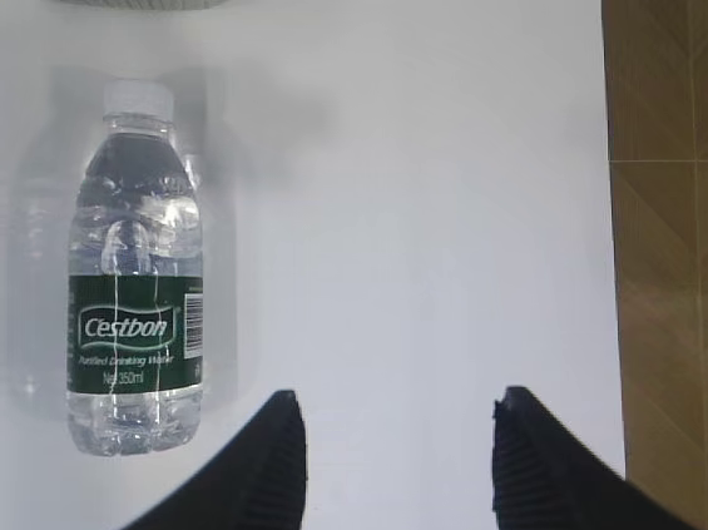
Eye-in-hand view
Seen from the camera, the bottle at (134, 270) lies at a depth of 28.2 centimeters.
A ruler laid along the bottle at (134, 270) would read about 17.6 centimeters.
